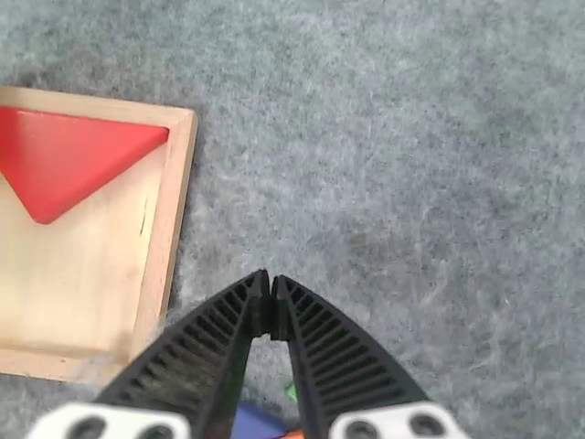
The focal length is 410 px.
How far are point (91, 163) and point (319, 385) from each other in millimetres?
147

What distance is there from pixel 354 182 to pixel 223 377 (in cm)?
12.3

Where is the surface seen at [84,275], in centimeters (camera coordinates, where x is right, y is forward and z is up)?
(-9.5, 18.2, -2.4)

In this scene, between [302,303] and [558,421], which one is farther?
[558,421]

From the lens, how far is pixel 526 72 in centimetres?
20.3

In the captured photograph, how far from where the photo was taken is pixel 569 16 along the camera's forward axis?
208 millimetres

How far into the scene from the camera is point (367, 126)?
196 mm

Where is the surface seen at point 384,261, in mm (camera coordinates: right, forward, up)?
(37, 187, -19)

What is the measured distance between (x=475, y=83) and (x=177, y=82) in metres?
0.143

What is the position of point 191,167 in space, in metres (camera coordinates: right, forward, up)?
(-0.051, 0.190, 0.024)

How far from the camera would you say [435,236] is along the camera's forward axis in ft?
0.621

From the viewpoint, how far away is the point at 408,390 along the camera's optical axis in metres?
0.082

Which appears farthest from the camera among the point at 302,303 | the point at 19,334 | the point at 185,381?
the point at 19,334

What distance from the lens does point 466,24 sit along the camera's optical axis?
205 mm

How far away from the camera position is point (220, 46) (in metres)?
0.199

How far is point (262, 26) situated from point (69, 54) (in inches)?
3.66

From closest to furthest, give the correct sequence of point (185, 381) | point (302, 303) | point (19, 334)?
point (185, 381) → point (302, 303) → point (19, 334)

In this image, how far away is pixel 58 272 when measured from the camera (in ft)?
0.595

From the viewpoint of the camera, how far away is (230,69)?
0.198 metres

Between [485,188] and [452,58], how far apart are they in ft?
0.217

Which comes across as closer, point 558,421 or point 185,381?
point 185,381

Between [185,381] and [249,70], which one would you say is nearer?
[185,381]

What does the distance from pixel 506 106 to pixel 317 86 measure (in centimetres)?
9.2
